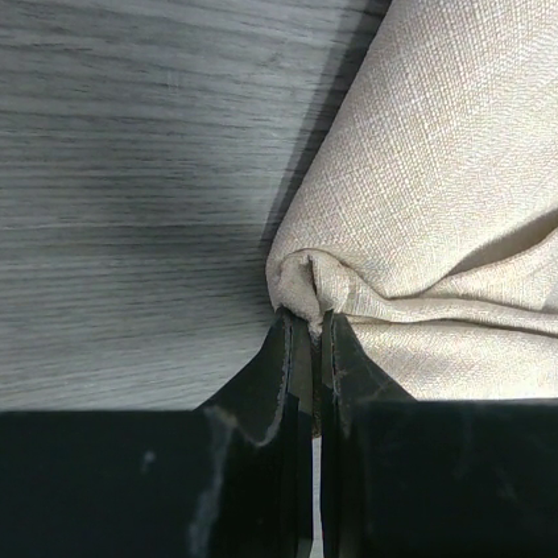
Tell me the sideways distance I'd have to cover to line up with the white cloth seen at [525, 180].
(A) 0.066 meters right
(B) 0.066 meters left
A

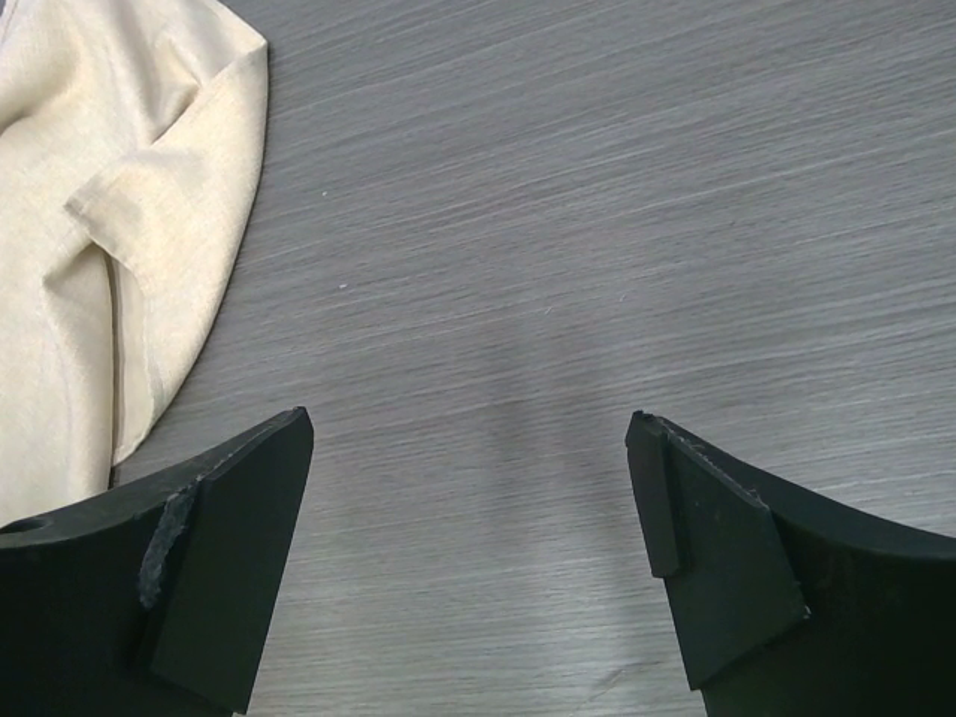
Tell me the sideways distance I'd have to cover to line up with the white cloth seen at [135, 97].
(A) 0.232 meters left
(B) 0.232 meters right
A

